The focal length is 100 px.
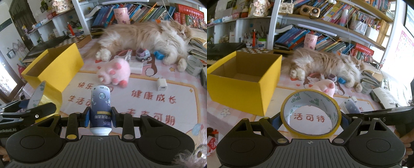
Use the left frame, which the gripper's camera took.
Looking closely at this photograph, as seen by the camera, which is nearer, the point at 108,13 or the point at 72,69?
the point at 72,69

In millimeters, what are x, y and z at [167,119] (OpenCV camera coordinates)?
(166, 82, 185)

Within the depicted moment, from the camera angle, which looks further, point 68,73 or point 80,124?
point 68,73

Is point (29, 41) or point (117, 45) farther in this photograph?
point (29, 41)

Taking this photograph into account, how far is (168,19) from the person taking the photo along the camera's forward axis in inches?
14.37

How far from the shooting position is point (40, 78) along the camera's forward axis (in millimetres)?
259

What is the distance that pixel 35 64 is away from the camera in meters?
0.424

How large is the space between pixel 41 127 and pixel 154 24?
1.727 ft

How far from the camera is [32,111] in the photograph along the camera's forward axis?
0.109m

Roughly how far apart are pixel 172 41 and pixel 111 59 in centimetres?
28.9

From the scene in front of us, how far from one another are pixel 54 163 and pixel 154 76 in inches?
13.10

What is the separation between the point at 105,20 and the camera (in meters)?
0.589

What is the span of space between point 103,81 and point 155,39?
0.282 metres

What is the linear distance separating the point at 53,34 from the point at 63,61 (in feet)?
3.255

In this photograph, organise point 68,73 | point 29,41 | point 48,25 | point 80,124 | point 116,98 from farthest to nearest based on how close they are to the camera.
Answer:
point 29,41 → point 48,25 → point 68,73 → point 116,98 → point 80,124

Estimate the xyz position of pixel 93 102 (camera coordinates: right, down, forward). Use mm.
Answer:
(-8, 22, 128)

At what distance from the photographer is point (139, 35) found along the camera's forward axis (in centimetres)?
34.8

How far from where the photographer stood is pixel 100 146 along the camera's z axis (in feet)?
0.160

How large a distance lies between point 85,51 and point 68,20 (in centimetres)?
70.6

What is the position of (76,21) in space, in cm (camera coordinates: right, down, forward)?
(-25.5, -69.4, 84.8)

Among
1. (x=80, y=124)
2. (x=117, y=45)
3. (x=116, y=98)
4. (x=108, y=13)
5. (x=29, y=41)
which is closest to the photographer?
(x=80, y=124)

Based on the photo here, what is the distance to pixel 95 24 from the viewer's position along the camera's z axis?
2.116 ft

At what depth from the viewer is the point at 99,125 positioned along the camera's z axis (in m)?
0.107
